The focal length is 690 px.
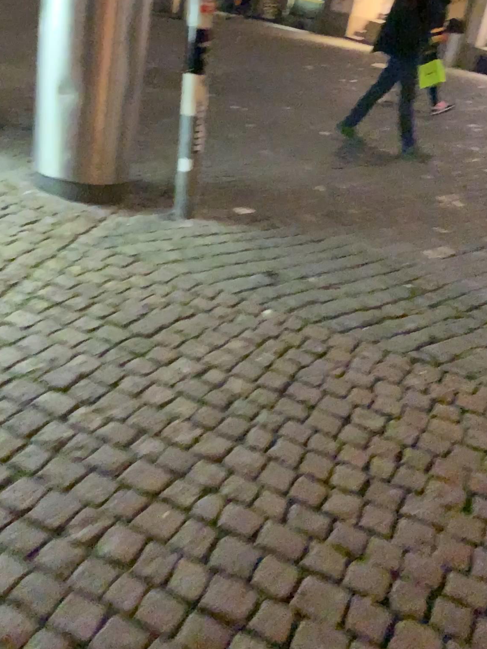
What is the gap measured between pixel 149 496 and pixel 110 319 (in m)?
0.92

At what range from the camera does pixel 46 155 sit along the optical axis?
336 centimetres

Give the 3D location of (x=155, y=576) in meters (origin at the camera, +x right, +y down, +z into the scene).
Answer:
(-0.20, 0.57, 1.55)

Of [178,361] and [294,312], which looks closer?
[178,361]

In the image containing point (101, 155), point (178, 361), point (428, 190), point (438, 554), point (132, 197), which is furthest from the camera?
point (428, 190)

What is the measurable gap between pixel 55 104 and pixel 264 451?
6.97 ft

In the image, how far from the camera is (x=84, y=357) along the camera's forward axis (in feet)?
7.47

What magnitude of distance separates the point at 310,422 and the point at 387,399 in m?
0.34

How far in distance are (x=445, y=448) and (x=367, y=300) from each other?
105 cm

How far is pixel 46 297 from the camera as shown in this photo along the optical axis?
2.60m

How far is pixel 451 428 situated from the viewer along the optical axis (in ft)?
7.45

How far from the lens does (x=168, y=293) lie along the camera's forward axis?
280cm

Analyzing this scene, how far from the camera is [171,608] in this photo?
148cm

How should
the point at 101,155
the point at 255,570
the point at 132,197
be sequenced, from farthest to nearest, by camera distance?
the point at 132,197
the point at 101,155
the point at 255,570

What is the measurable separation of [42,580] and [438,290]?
242 cm

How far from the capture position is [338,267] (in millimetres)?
3392

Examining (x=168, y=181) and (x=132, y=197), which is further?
(x=168, y=181)

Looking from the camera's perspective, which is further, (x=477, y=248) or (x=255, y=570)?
(x=477, y=248)

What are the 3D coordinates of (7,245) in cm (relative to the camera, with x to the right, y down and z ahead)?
(-101, -34, 292)

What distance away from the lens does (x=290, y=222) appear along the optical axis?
391 cm

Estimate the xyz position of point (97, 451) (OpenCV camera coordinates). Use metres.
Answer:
(-0.40, 0.35, 1.89)

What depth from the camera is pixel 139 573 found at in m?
1.55

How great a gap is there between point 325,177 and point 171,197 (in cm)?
153
